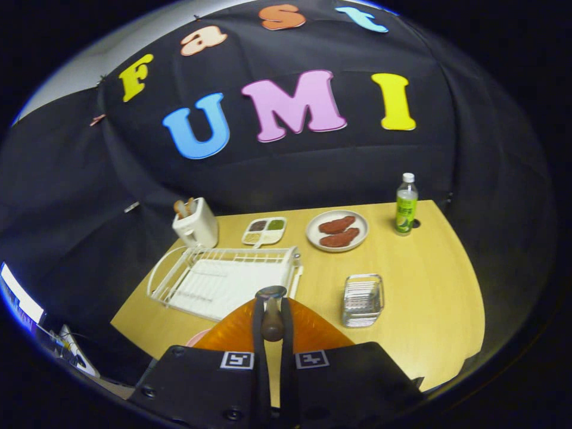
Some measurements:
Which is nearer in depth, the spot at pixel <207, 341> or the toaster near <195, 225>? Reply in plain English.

Closer: the spot at pixel <207, 341>

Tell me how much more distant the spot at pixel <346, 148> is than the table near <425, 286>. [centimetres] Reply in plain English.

34.7 cm, approximately.

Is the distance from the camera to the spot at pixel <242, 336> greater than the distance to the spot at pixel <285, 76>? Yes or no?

No.

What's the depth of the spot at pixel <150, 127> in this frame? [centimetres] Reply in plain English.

It's roughly 71.0 cm from the lens.

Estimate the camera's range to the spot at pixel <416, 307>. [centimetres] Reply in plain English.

Maybe 32.0 cm.

